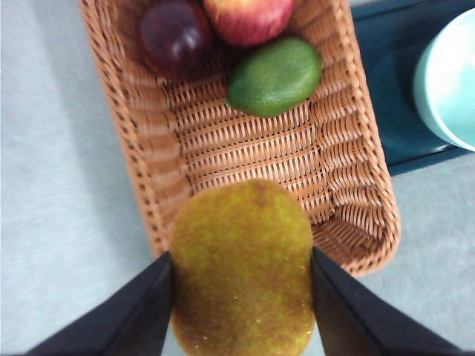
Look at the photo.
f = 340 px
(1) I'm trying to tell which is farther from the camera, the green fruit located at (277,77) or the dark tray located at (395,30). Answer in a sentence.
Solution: Between the dark tray located at (395,30) and the green fruit located at (277,77), the one that lies farther from the camera is the dark tray.
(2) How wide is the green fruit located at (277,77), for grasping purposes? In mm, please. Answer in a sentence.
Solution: To fit around the green fruit located at (277,77), the fingers should spread 52 millimeters.
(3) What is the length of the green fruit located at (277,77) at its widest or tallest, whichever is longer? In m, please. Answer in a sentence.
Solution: Along its longest axis, the green fruit located at (277,77) measures 0.08 meters.
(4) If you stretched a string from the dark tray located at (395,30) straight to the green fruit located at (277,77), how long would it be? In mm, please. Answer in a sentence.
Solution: The 3D distance between the dark tray located at (395,30) and the green fruit located at (277,77) comes to 150 millimeters.
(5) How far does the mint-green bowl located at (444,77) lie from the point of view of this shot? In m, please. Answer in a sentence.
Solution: The mint-green bowl located at (444,77) has a depth from the camera of 0.33 meters.
